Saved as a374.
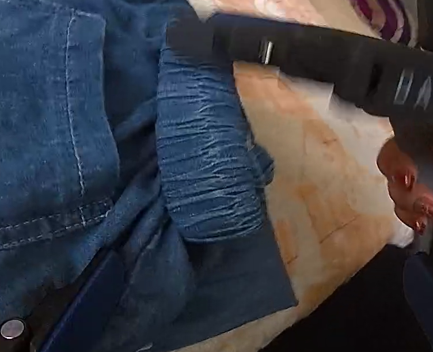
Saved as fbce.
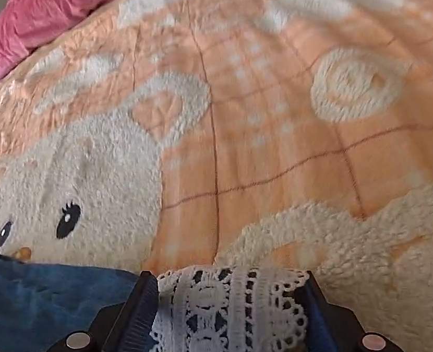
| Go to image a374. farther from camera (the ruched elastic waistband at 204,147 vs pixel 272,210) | Pixel 272,210. |
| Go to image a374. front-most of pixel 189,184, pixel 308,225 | Pixel 189,184. |
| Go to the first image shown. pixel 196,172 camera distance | 13.5cm. |
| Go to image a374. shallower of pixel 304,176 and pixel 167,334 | Pixel 167,334. |
